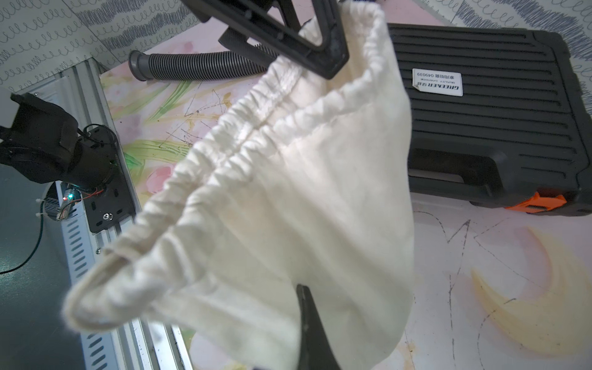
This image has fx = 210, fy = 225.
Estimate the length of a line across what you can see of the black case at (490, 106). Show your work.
Real span: about 27.3 cm
Edges: (487, 206), (493, 29)
Apparent span = sqrt((493 - 487)^2 + (206 - 29)^2) = 177 px
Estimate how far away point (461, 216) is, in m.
0.32
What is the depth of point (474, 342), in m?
0.27
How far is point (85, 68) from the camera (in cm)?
48.6
